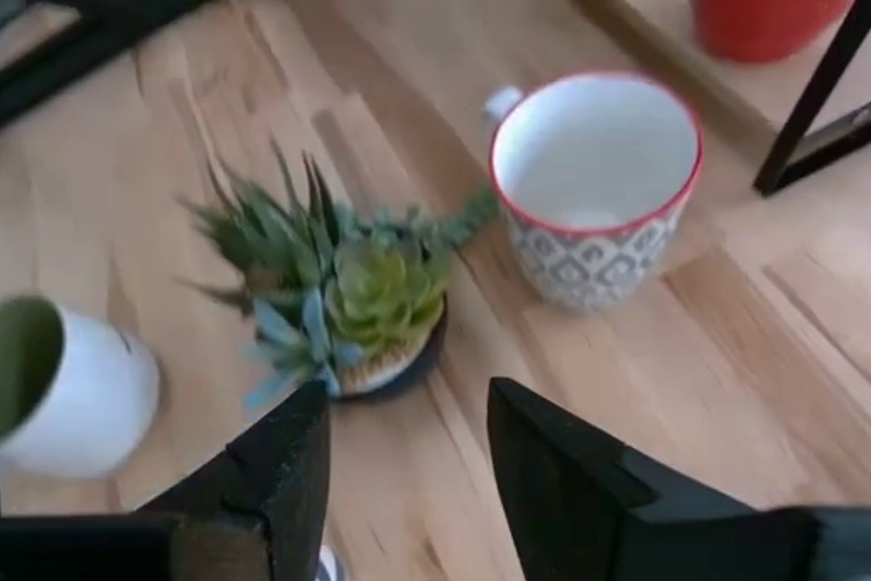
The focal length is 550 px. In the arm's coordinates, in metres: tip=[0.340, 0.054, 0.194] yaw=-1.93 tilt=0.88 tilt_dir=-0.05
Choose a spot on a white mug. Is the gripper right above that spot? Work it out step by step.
White mug: at (86, 414)
Where the gripper would land: (520, 515)
Error right in the picture ≈ -0.227 m
Error up in the picture ≈ 0.054 m
Picture right, in the arm's axes = (cos(yaw), sin(yaw)) = (cos(-1.93), sin(-1.93)) = (-0.352, -0.936)
Picture up, in the arm's axes = (-sin(yaw), cos(yaw)) = (0.936, -0.352)
Move = error right × picture right + error up × picture up = -0.227 × (-0.352, -0.936) + 0.054 × (0.936, -0.352) = (0.130, 0.193) m
Target = tip + move = (0.340, 0.054) + (0.130, 0.193) = (0.470, 0.247) m
Length of the move = √(0.130² + 0.193²) = 0.233 m
Lined up (within 0.02 m)? 0.233 ≥ 0.02, so no
